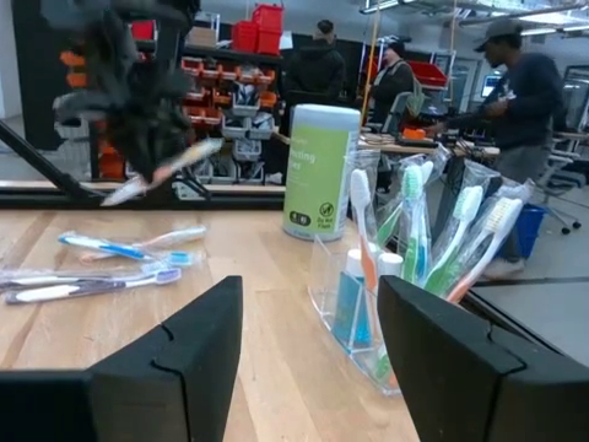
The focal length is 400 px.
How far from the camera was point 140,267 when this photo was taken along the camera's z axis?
0.50 m

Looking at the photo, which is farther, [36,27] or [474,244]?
[36,27]

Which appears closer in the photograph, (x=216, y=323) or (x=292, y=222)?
(x=216, y=323)

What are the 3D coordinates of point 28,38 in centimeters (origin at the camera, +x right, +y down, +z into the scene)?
(-221.5, -151.9, 316.3)

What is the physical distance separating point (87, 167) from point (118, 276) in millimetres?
2604

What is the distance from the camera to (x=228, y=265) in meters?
0.54

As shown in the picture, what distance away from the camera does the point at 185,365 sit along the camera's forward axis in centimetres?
6.0

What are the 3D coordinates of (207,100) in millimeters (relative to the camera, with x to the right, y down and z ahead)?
(-505, -702, 2287)

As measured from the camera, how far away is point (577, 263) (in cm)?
308.0

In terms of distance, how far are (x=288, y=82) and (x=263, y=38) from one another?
282 millimetres

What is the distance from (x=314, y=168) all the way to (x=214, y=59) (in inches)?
70.61

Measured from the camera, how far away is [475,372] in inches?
2.58

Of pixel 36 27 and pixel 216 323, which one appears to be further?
pixel 36 27

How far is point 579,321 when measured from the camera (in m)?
2.27

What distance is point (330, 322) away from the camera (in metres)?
0.43

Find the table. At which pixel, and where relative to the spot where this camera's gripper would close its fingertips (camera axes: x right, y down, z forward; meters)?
[258, 325], offset (-0.043, 0.092, 0.308)

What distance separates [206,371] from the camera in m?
0.07

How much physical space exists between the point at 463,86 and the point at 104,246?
537.2cm
